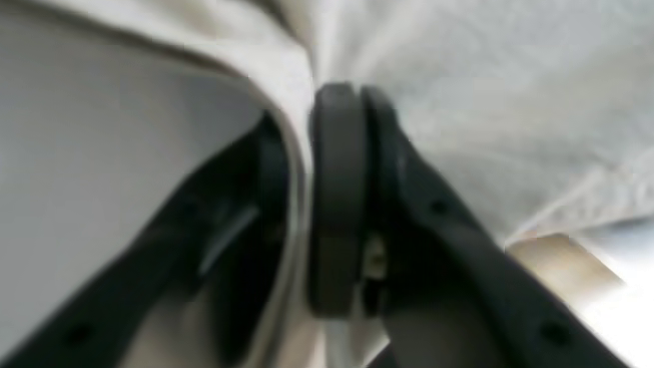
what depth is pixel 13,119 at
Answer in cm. roughly 11.5 cm
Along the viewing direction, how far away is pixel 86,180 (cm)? roughly 12.3 cm
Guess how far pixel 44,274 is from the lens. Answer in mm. roughly 130 mm
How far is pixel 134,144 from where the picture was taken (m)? roughly 0.119 m
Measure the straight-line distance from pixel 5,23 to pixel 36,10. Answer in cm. roughly 0.8 cm
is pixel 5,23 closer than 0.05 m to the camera no
